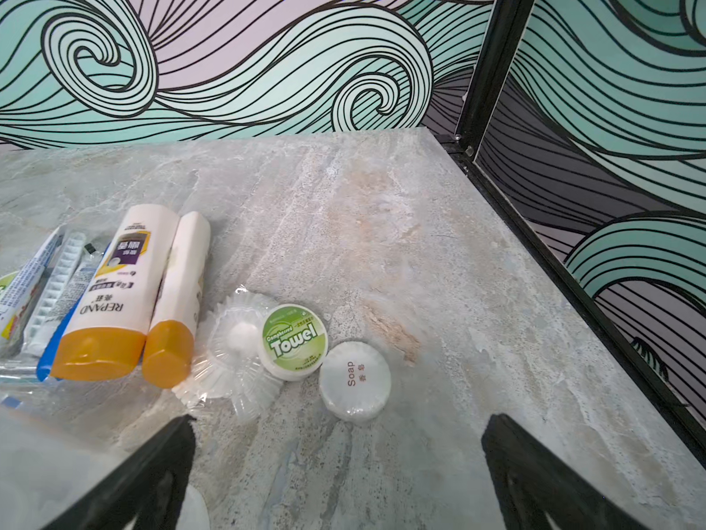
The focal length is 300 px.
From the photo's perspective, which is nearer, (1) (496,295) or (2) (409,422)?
(2) (409,422)

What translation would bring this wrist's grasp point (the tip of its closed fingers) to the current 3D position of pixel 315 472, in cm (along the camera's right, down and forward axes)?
(-1.5, 5.5, 6.6)

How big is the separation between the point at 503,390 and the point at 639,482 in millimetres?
78

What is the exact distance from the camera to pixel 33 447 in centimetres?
15.1

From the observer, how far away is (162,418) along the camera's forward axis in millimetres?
168

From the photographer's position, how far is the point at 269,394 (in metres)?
0.18

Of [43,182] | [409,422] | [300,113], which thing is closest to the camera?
[409,422]

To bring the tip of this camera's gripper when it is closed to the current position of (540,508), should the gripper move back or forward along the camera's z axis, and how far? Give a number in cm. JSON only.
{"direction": "back", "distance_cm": 1.7}

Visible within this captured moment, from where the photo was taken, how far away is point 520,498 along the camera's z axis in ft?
0.28

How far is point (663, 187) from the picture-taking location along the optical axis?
0.823 feet

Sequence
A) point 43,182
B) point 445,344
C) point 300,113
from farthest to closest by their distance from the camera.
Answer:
point 300,113, point 43,182, point 445,344

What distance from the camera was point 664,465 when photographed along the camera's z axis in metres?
0.19

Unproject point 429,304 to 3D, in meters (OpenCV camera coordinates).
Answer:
(0.061, 0.029, 0.248)

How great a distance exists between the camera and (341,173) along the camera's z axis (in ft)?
1.18

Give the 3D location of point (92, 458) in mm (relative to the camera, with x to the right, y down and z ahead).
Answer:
(-141, 97, 152)

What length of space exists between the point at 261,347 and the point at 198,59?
0.34 metres

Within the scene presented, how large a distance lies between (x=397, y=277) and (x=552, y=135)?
0.24 metres

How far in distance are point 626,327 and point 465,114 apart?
1.058 feet

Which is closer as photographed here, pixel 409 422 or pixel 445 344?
pixel 409 422

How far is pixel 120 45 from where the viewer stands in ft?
1.03

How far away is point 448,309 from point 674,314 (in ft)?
0.57

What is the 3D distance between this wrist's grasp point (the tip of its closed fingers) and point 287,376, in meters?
0.10

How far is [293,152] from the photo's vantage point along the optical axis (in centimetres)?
38.4

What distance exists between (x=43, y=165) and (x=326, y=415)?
40.7 cm

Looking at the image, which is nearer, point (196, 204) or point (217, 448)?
point (217, 448)

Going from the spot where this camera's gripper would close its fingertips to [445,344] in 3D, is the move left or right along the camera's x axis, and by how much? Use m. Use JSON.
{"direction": "right", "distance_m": 0.073}

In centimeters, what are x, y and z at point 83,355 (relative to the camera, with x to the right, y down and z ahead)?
(-14.7, 4.6, 15.2)
